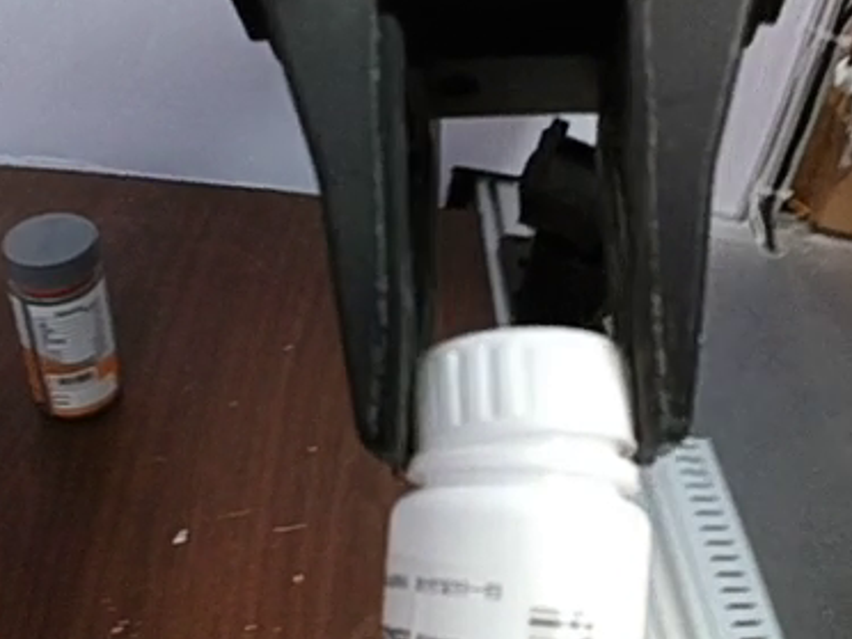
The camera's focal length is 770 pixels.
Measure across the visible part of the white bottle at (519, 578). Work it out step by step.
True span ≈ 3.0 cm
Endpoints: (389, 571), (647, 586)
Apparent span = √((647 - 389)² + (586 - 571)²) = 258 px
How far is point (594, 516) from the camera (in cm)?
8.1
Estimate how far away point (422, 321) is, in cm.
9.8
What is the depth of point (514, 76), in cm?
13.9
